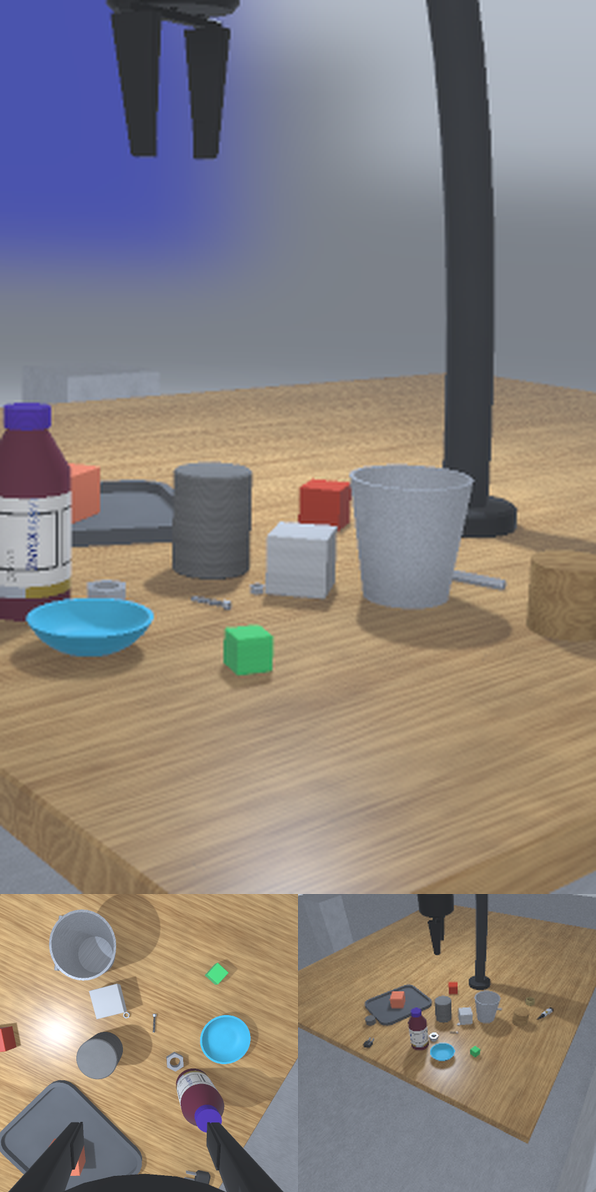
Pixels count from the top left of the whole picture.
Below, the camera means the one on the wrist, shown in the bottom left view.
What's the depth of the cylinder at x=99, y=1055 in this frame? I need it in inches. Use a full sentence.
The z-distance from the camera to the cylinder at x=99, y=1055 is 15.1 in.
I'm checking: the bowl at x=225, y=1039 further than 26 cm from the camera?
Yes
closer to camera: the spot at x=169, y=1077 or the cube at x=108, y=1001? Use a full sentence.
Of the two, the spot at x=169, y=1077 and the cube at x=108, y=1001, the one nearest the camera is the cube at x=108, y=1001.
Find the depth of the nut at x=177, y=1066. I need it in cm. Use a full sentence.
The distance between the lens and the nut at x=177, y=1066 is 45.0 cm.
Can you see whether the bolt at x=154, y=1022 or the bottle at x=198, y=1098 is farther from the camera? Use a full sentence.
As for the bolt at x=154, y=1022 and the bottle at x=198, y=1098, the farther away is the bolt.
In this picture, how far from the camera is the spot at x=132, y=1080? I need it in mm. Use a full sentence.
From where the picture was taken, the spot at x=132, y=1080 is about 467 mm away.
